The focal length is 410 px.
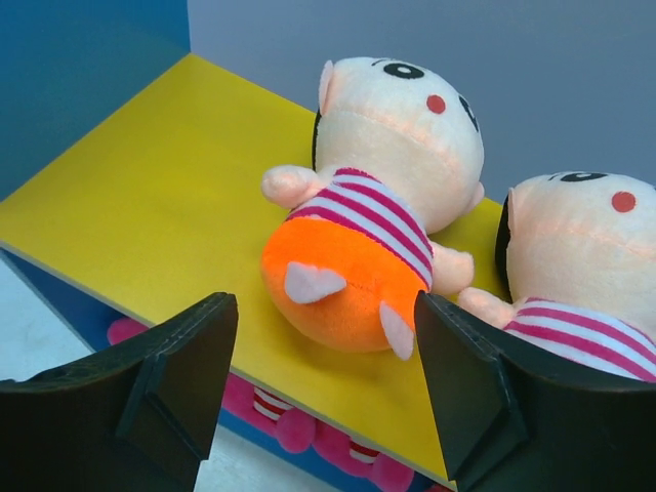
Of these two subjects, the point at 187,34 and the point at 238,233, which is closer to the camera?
the point at 238,233

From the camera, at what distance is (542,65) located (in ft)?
1.185

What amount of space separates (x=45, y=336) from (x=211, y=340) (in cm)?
43.5

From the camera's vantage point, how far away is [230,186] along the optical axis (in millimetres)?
266

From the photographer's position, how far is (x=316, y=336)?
0.189m

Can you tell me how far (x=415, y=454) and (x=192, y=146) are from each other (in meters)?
0.234

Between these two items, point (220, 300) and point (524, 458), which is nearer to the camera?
point (524, 458)

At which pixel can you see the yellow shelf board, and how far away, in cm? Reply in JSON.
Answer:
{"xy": [142, 206], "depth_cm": 24.5}

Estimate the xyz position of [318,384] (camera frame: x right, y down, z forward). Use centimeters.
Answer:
(-0.4, 7.4, 21.2)

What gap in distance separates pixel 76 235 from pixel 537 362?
237 mm

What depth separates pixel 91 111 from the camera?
0.257 meters

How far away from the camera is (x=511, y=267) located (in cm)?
22.8

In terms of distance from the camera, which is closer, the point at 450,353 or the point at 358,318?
the point at 450,353

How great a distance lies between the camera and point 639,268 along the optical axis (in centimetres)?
18.1

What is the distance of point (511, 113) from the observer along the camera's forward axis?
0.405 metres

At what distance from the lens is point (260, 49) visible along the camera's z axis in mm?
472

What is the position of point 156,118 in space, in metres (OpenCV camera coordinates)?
(-0.120, -0.089, 0.283)

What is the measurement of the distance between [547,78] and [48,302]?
1.537 ft
